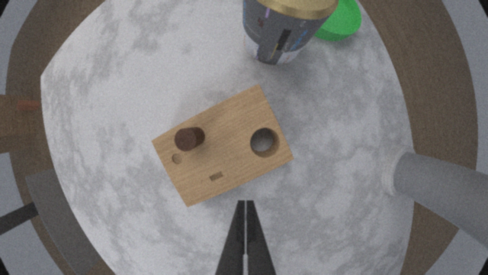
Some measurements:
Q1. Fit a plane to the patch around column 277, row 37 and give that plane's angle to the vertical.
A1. 0°

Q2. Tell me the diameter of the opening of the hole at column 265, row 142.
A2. 1 inch

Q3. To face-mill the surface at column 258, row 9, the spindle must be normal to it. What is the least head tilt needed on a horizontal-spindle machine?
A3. 0°

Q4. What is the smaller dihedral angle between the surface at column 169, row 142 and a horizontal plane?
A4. 0°

